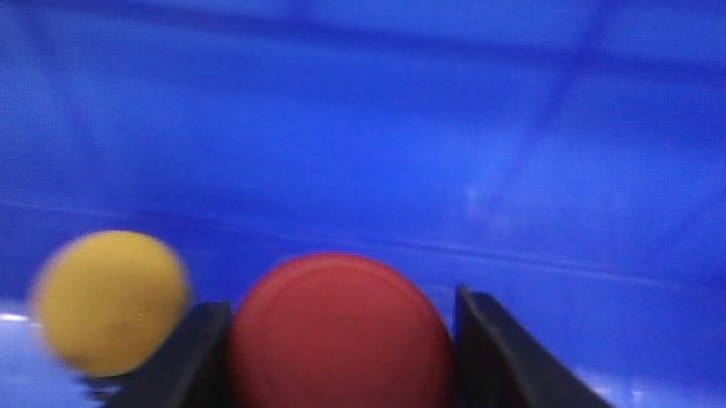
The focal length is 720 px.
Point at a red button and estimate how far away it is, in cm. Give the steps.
Location: (344, 370)
Opposite edges: (231, 370), (455, 370)
Apparent span = 455 - 231 = 224 px
Real span ≈ 3.3 cm
Distance = focal length * real span / apparent span = 720 * 3.3 / 224 = 10.6 cm
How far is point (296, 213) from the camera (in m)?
0.262
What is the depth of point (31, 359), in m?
0.256
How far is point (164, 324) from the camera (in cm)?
18.9
